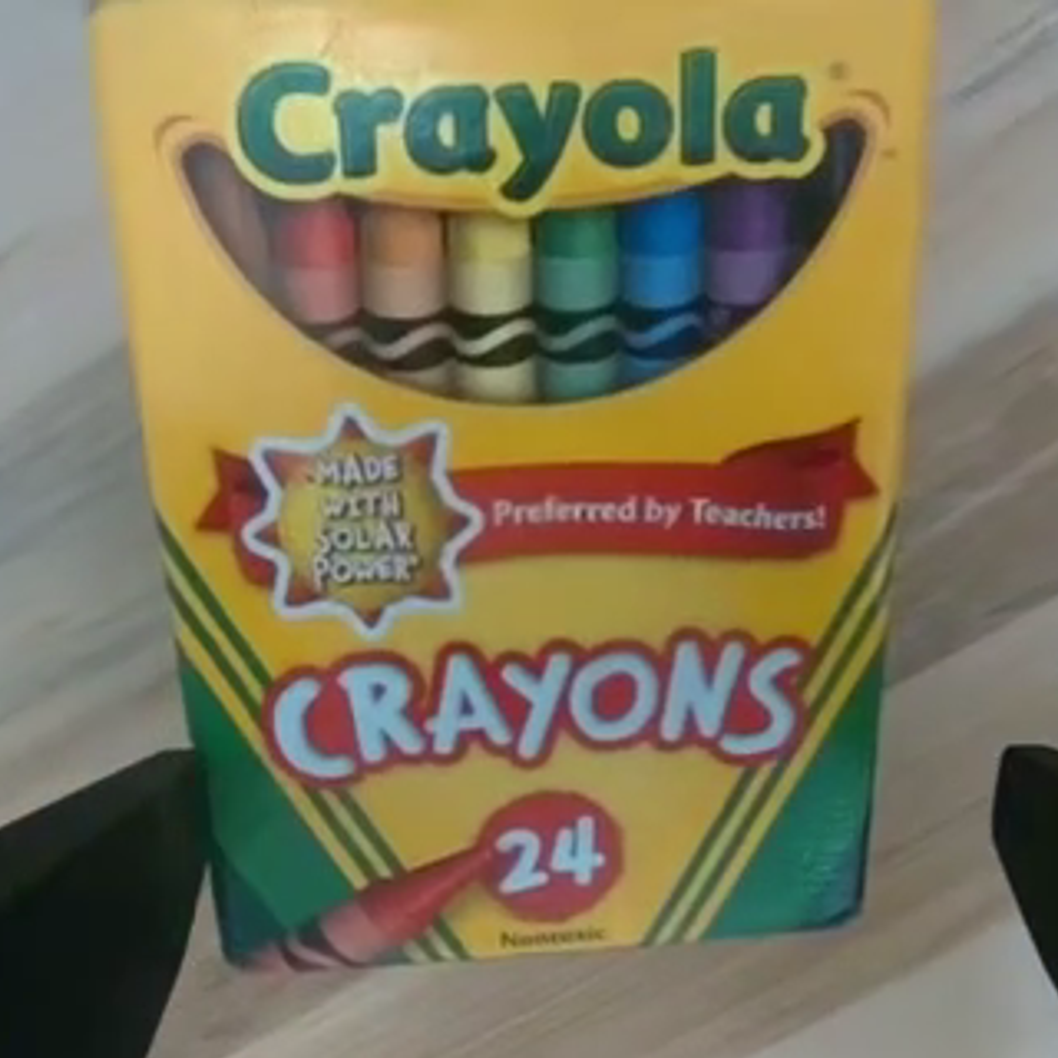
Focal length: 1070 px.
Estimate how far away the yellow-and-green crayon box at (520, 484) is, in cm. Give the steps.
Actual span: about 7.0 cm
Opposite edges: (153, 484), (897, 484)
Span in pixels = 897 - 153 = 744 px
Depth = focal length * actual span / span in pixels = 1070 * 7.0 / 744 = 10.1 cm
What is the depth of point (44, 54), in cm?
11.1
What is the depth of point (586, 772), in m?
0.110
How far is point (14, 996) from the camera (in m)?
0.072
